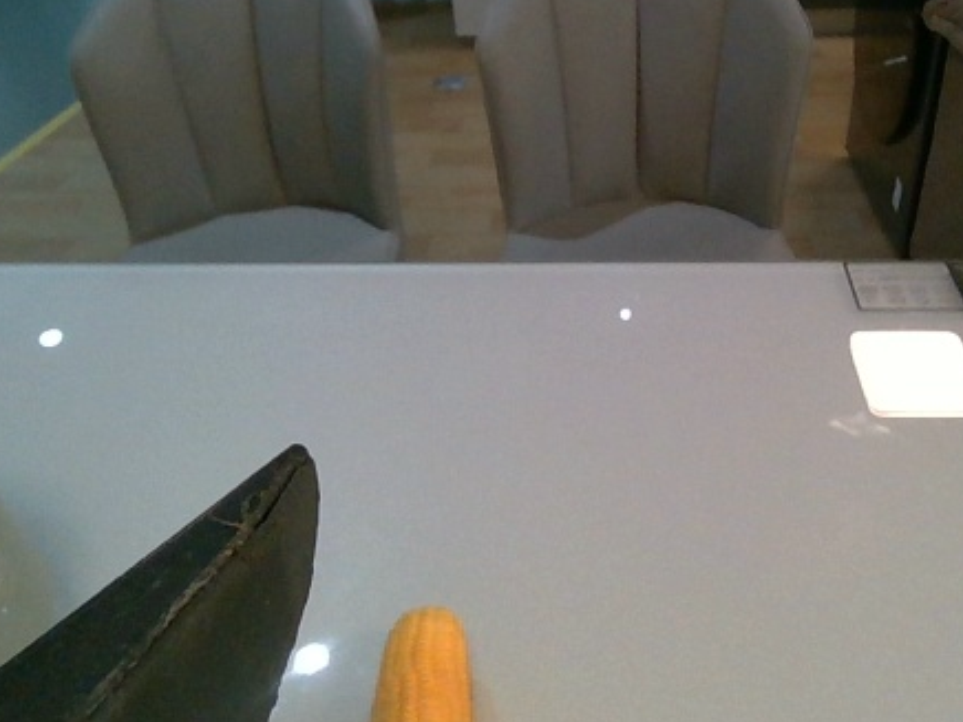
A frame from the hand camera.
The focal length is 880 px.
Prompt: Sideways adjustment for the corn? Round it. Tell me briefly.
Response: Best guess: 0.09 m to the left.

Prompt: How far forward is the corn, measured from the fingertips along where the gripper points? Round it. Tell me briefly.
Response: Something like 0.17 m.

